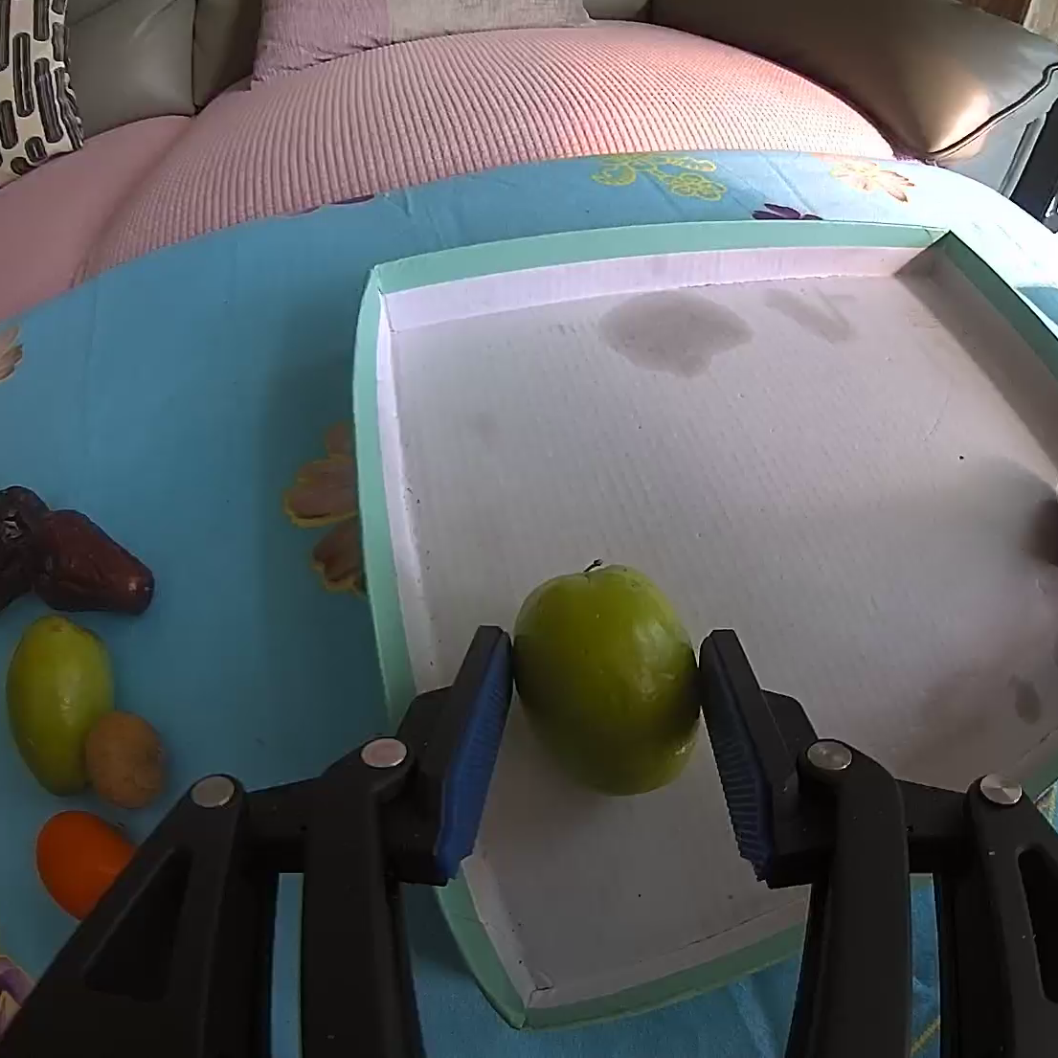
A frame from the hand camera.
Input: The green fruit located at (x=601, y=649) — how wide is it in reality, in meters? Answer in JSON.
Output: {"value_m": 0.035}
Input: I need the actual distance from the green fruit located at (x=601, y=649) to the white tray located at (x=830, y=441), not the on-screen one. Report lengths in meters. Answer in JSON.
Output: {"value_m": 0.128}
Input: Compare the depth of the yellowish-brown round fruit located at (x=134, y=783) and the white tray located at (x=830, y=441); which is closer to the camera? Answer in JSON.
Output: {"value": "yellowish-brown round fruit"}
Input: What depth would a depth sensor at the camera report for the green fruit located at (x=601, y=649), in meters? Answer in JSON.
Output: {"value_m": 0.107}
